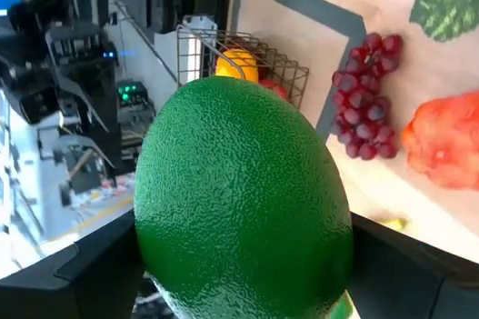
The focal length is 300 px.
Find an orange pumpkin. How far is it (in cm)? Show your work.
Position in the image: (454, 133)
Edge pixels: (453, 96), (453, 188)
Size in the image = 188 − 96 = 92 px
Actual size ≈ 7.0 cm
Distance = focal length × actual size / size in the image = 300 × 7.0 / 92 = 22.8 cm
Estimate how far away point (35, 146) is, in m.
3.887
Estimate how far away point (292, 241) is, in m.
0.070
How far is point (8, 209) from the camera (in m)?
3.721
